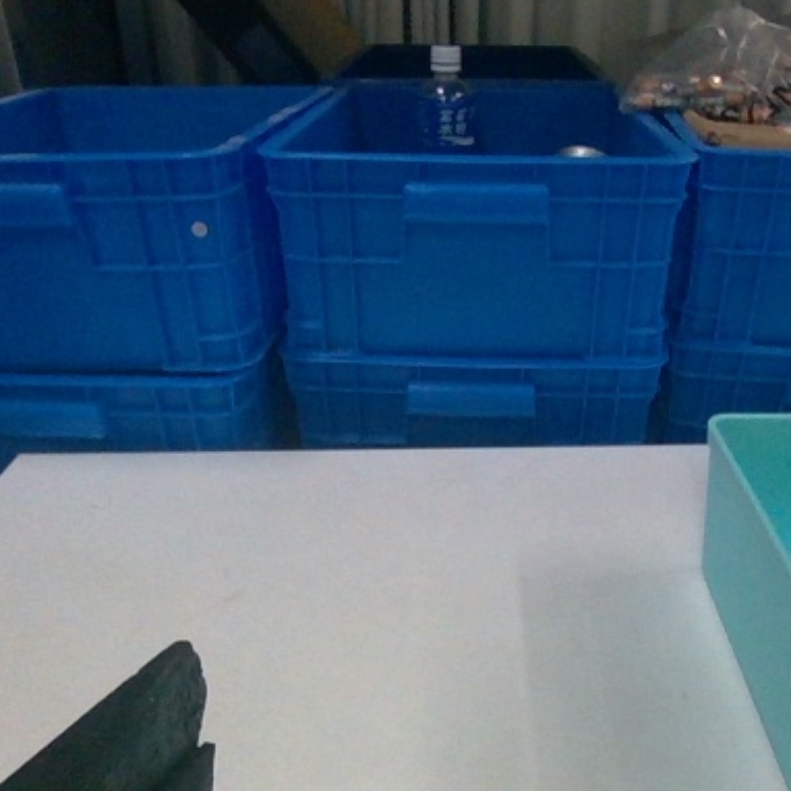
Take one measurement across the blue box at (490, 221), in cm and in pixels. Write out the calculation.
Actual span ≈ 28.8 cm
Edge pixels: (280, 221), (674, 221)
Span in the image = 674 - 280 = 394 px
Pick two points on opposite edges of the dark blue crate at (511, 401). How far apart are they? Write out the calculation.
Actual span ≈ 28.8 cm
Edge pixels: (296, 399), (648, 403)
Span in the image = √((648 - 296)² + (403 - 399)²) = 352 px
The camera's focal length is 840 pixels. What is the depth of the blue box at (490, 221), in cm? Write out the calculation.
Distance from the camera = focal length · actual span / span in the image = 840 · 28.8 / 394 = 61.4 cm
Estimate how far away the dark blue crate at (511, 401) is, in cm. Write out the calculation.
Distance from the camera = focal length · actual span / span in the image = 840 · 28.8 / 352 = 68.7 cm
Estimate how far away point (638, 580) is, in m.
0.505
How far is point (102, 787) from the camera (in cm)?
7.6
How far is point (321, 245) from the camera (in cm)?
62.3
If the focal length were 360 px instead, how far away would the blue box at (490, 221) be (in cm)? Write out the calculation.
Distance from the camera = focal length · actual span / span in the image = 360 · 28.8 / 394 = 26.3 cm
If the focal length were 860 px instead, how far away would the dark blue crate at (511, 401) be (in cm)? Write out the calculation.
Distance from the camera = focal length · actual span / span in the image = 860 · 28.8 / 352 = 70.4 cm
